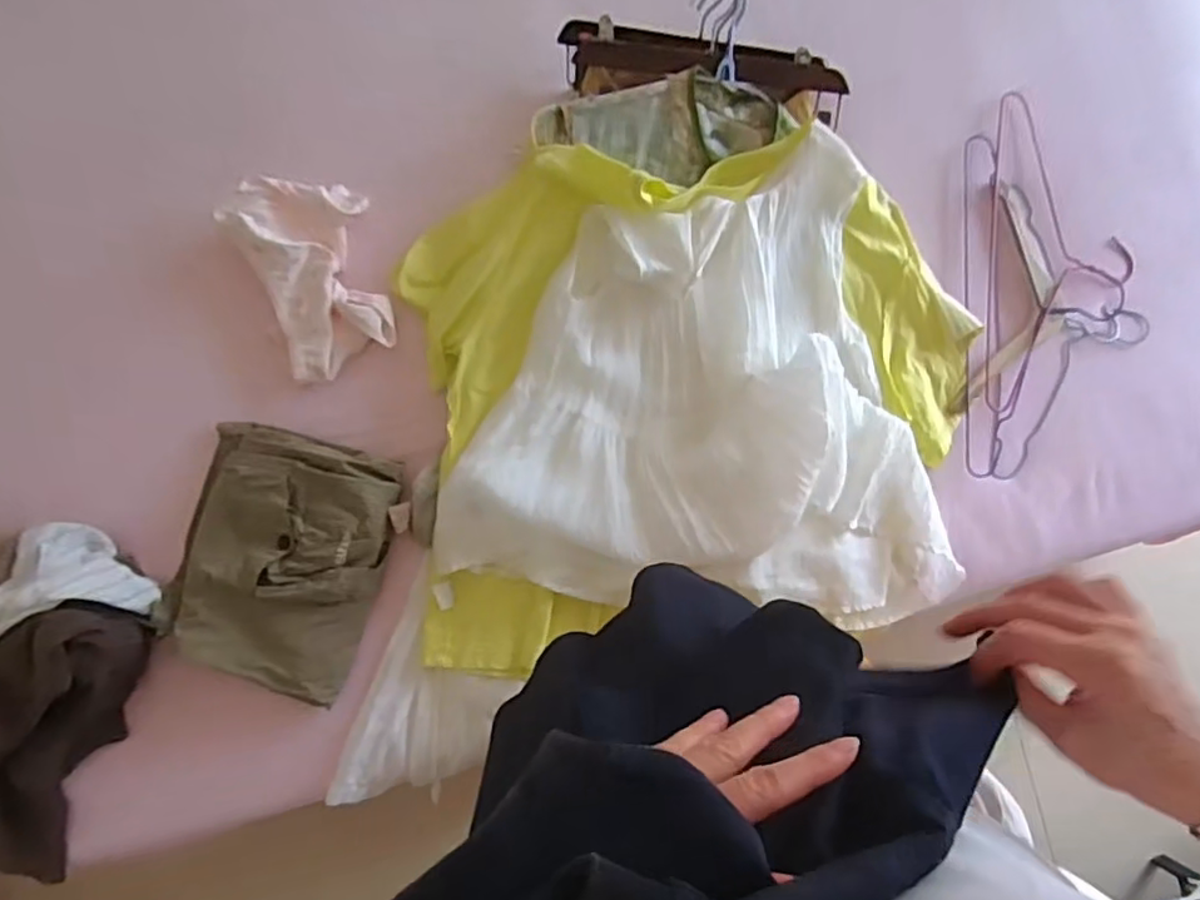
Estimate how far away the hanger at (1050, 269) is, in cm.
90.8
